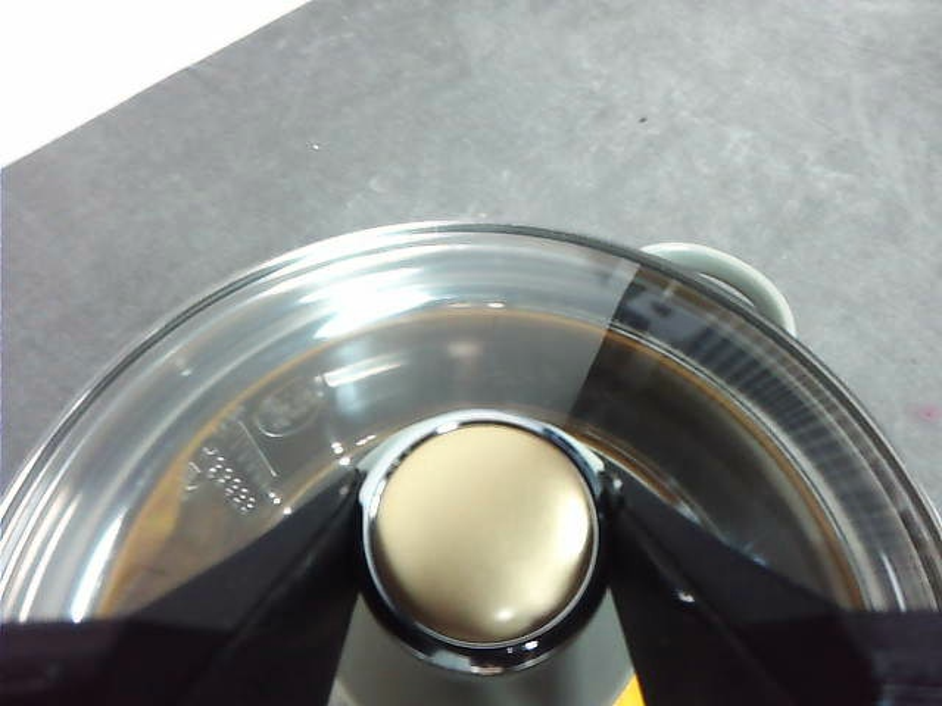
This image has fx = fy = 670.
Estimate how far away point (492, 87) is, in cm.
48.7
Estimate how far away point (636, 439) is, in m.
0.21
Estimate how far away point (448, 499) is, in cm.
11.2
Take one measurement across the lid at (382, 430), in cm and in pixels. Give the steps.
Actual size ~ 21.8 cm
Endpoints: (64, 417), (891, 451)
Apparent size = sqrt((891 - 64)**2 + (451 - 417)**2) = 828 px
